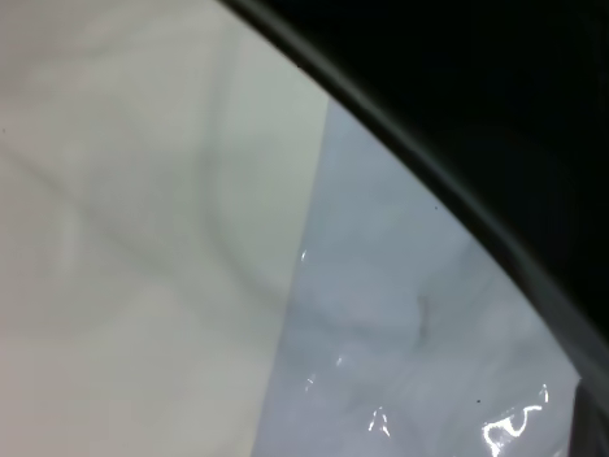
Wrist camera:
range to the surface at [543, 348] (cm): 26
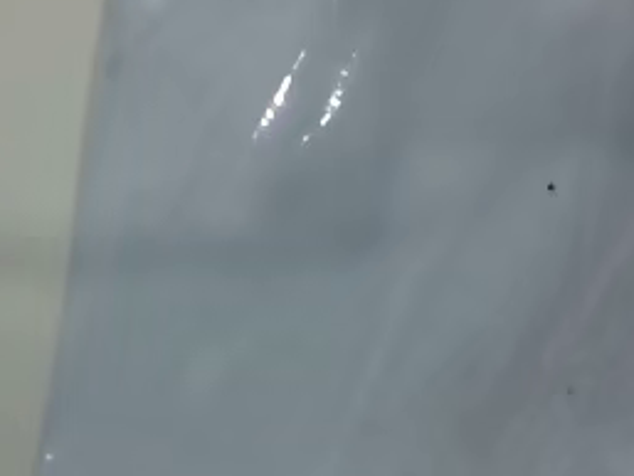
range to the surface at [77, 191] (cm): 31
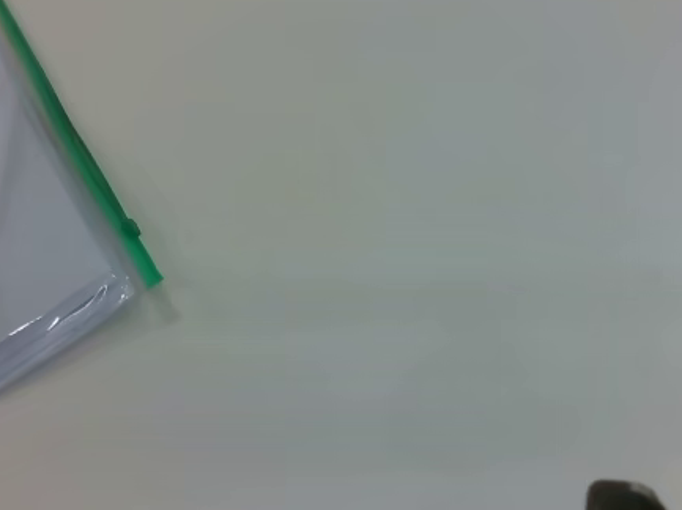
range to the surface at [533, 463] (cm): 49
